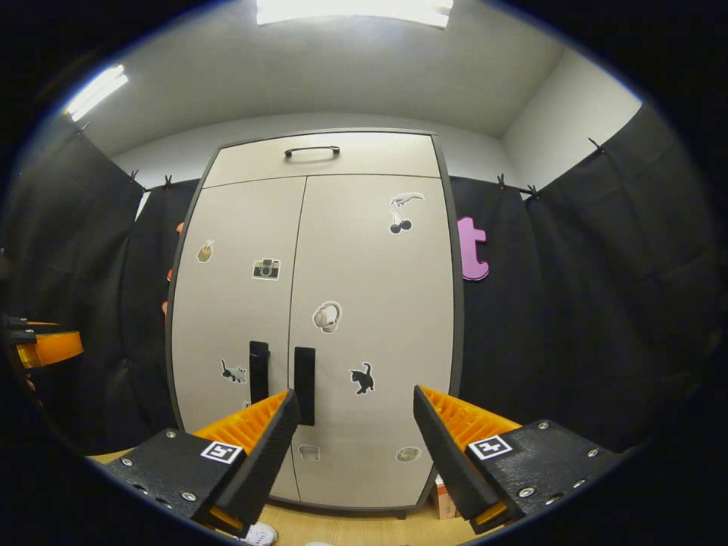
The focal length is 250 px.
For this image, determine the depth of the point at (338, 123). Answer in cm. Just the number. 161.3
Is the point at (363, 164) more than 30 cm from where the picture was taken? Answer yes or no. Yes.
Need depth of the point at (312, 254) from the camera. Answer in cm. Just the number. 39.7
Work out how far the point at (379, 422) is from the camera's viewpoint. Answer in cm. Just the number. 31.1
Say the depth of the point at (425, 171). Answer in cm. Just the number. 45.1
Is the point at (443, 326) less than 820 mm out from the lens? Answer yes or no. Yes.
